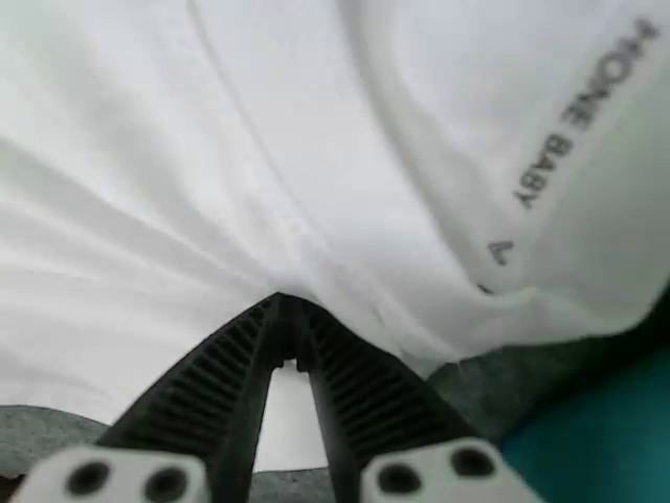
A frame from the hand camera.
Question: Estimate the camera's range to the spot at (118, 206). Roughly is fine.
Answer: approx. 13 centimeters

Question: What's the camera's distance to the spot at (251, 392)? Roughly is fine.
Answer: approx. 10 centimeters

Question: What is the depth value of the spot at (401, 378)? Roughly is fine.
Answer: approx. 10 centimeters

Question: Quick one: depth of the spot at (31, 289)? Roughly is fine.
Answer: approx. 15 centimeters

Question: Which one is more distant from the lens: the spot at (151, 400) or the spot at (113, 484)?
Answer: the spot at (151, 400)

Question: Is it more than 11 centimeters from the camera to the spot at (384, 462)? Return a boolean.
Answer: false

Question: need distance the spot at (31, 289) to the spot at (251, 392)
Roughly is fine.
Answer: approx. 10 centimeters

